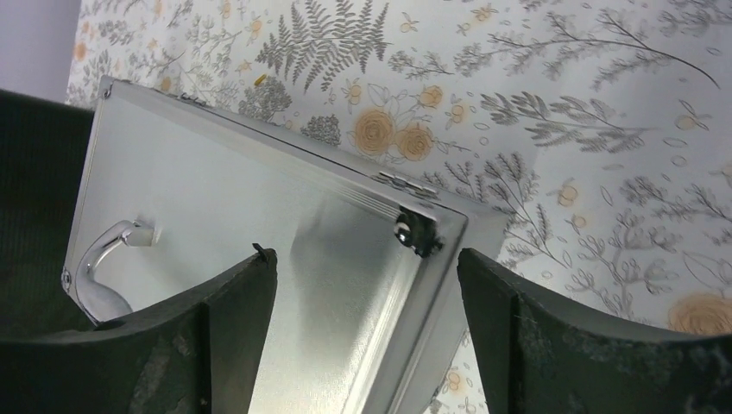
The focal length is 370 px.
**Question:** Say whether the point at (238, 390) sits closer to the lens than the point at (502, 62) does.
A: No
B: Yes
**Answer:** B

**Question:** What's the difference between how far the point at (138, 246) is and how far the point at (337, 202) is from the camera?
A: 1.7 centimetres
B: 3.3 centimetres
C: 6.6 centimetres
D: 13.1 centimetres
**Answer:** C

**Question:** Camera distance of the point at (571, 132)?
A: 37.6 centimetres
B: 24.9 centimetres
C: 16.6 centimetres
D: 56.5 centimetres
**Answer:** B

